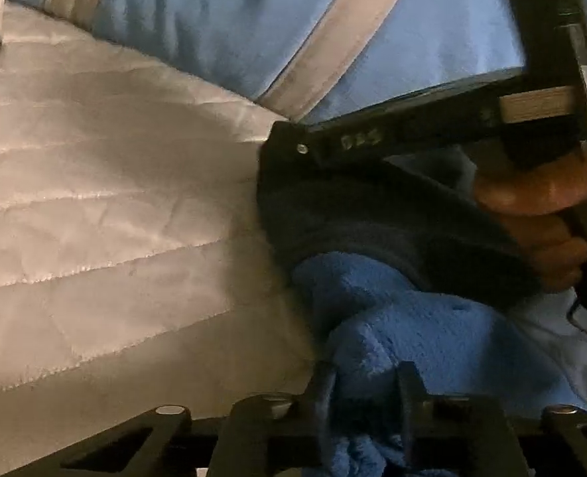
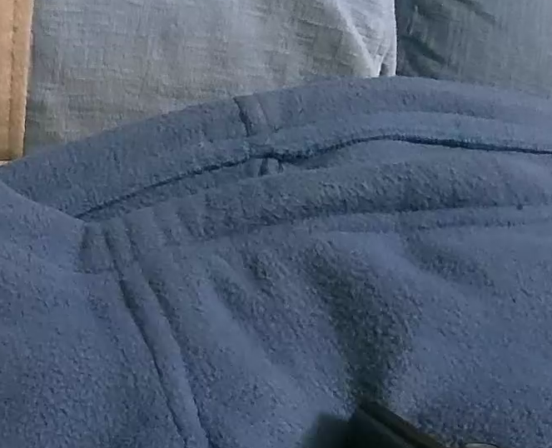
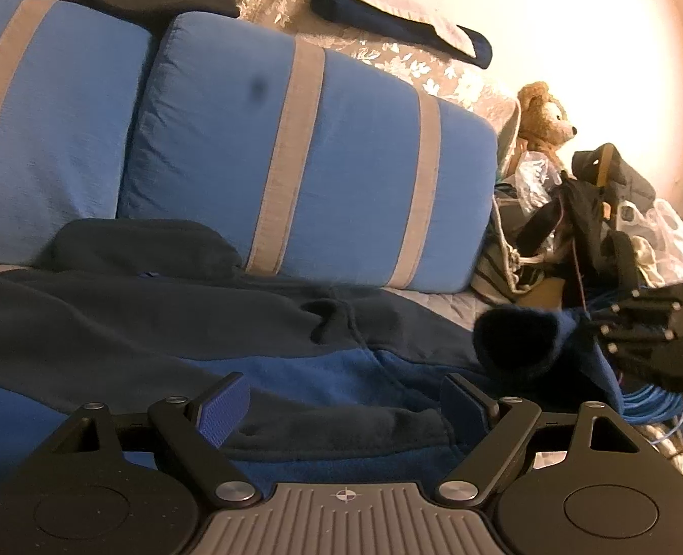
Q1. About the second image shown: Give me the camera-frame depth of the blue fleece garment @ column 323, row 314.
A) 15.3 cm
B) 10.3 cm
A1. A)

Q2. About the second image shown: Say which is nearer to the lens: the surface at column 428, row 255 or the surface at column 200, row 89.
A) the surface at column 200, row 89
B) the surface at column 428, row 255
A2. B)

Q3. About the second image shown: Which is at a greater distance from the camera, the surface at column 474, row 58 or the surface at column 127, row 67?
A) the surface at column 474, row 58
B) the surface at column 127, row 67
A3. A)

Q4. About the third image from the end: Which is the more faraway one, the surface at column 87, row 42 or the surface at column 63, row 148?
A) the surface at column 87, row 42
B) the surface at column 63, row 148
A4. A)

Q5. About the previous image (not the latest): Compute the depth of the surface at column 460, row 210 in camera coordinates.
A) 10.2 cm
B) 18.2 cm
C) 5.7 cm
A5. B)

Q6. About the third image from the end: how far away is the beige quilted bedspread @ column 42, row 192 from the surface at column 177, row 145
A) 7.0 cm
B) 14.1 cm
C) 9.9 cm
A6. C)

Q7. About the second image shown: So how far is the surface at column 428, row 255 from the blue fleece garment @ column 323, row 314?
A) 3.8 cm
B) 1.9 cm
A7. A)

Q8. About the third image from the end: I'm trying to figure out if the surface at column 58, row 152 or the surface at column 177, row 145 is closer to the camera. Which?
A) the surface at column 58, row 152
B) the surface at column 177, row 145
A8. A)

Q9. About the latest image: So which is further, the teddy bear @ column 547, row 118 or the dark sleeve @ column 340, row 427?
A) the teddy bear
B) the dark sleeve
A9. A)

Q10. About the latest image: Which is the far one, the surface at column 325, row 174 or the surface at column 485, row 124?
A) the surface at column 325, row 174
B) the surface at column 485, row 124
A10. B)

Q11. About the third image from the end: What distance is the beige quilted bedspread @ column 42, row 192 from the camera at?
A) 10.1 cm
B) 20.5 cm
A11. B)

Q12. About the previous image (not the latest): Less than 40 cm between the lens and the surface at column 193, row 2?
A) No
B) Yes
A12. B)

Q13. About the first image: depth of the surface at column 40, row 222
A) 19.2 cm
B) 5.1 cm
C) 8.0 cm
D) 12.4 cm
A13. A)

